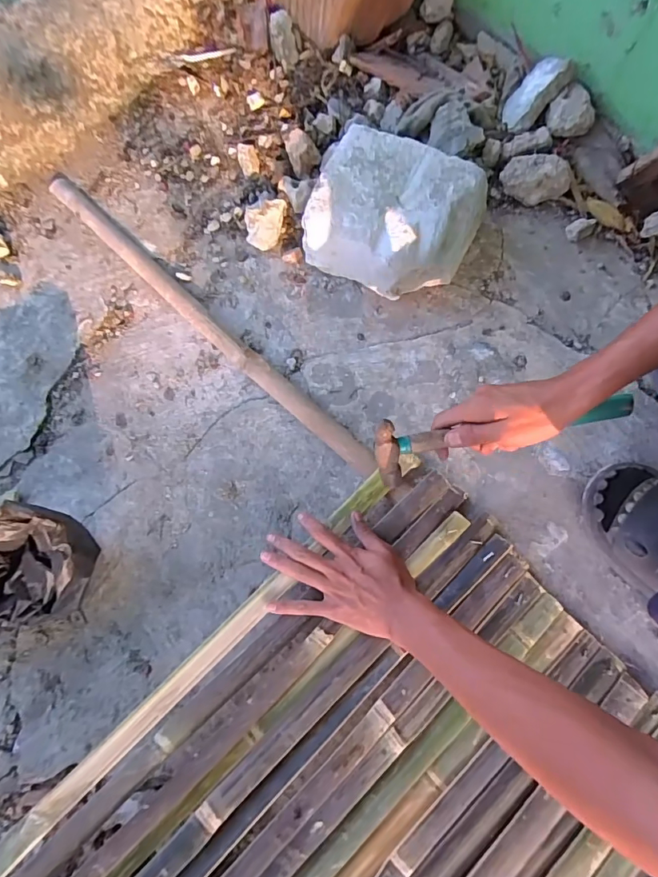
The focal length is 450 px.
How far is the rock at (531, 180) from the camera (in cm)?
70.5
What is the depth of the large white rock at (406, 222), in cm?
66.8
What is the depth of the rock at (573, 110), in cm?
69.5
